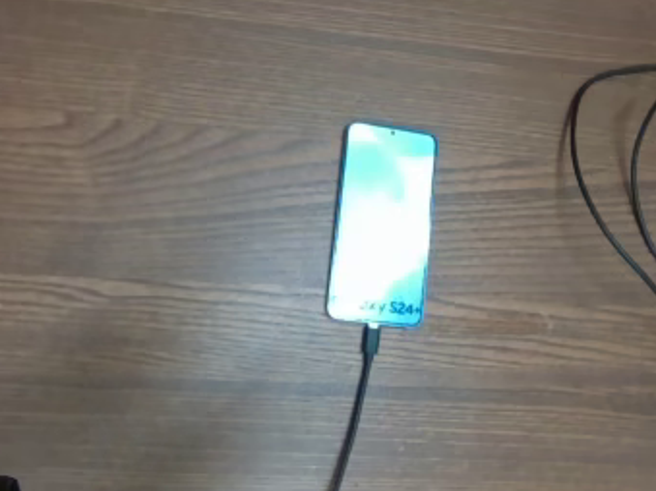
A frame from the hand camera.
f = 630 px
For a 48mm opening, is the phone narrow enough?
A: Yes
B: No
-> B
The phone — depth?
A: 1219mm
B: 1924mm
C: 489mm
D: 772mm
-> C
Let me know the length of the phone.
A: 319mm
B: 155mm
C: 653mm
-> B
